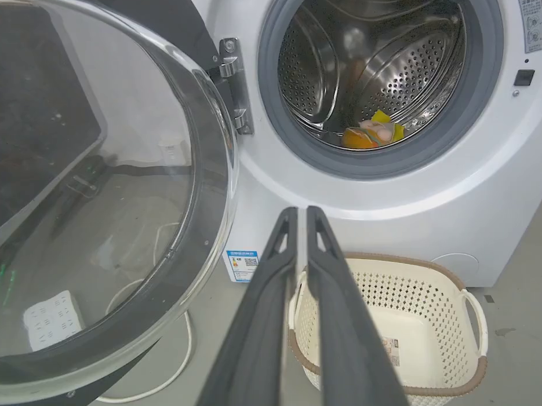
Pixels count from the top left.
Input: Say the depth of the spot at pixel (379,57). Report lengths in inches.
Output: 27.3 inches.
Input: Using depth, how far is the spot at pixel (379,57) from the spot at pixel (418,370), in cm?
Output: 72.3 centimeters.
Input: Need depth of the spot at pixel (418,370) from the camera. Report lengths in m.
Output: 0.502 meters.
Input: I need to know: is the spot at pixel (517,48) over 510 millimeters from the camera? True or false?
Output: False.
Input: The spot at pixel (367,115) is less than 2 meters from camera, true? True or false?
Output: True.
